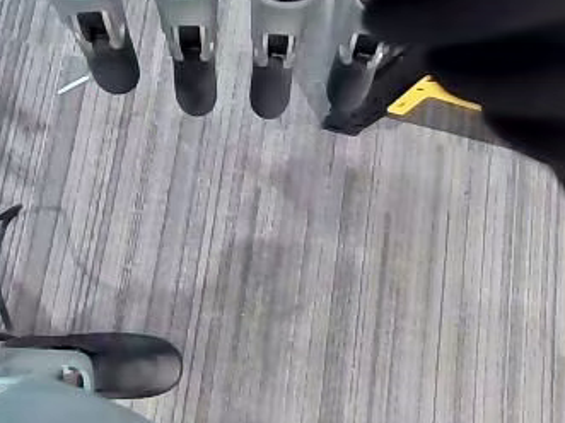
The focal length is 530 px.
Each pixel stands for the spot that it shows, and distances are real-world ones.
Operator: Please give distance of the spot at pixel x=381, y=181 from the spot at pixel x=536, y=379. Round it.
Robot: 36 cm.
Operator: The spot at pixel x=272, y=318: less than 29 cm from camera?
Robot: No.
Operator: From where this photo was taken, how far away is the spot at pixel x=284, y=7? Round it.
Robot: 15 cm.
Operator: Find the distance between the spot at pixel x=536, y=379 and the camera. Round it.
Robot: 77 cm.
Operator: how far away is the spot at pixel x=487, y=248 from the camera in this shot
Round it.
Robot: 77 cm.
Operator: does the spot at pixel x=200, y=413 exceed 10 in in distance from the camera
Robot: Yes.
